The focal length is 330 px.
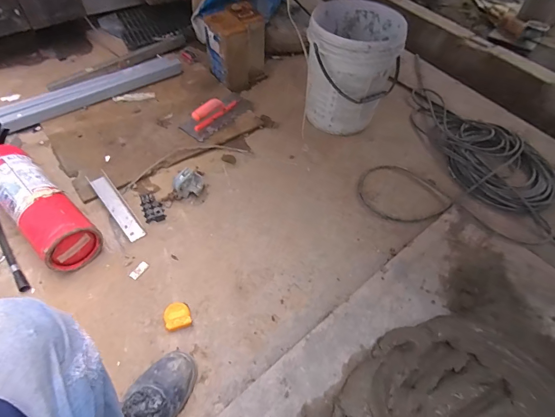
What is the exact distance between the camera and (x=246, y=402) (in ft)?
2.25

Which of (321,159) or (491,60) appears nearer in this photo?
(321,159)

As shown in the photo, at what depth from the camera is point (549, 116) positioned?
138.8 centimetres

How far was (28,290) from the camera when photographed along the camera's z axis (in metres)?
0.81

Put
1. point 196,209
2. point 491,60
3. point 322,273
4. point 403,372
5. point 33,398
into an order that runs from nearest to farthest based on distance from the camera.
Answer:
point 33,398 → point 403,372 → point 322,273 → point 196,209 → point 491,60

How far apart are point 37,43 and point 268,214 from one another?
1320 mm

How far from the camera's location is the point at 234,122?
1.20 meters

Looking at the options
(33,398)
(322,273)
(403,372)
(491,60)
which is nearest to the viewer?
(33,398)

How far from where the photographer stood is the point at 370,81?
103.7 cm

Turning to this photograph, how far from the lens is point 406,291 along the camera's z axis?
33.27 inches

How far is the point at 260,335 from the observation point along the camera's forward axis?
2.565ft

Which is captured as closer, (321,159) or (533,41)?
(321,159)

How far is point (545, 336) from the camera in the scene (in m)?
0.79

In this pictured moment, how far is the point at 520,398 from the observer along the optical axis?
669mm

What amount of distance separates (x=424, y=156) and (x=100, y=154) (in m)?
1.08

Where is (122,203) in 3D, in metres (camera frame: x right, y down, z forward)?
(-0.449, -0.014, 0.970)

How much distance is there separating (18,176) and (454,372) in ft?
3.67

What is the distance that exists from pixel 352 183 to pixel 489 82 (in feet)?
3.46

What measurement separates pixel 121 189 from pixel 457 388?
0.98 meters

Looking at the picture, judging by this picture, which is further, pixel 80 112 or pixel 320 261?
pixel 80 112

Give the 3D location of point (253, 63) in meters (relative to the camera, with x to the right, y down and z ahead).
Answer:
(-0.096, -0.571, 1.315)

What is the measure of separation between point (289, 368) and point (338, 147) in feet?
2.38

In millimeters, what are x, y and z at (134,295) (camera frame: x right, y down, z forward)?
(-351, 214, 821)
